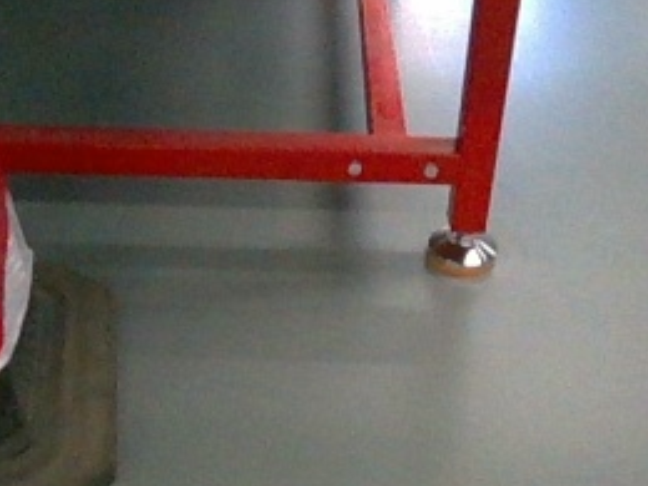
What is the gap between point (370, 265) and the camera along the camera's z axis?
1.15 metres

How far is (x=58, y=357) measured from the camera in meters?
0.94

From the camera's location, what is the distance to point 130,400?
94.7 cm

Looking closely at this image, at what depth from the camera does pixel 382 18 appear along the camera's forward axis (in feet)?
4.68

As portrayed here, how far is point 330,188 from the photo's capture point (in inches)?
50.95

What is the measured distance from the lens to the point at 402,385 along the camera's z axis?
0.98m

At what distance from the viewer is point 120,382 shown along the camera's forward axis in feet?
3.17

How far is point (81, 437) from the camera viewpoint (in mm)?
862
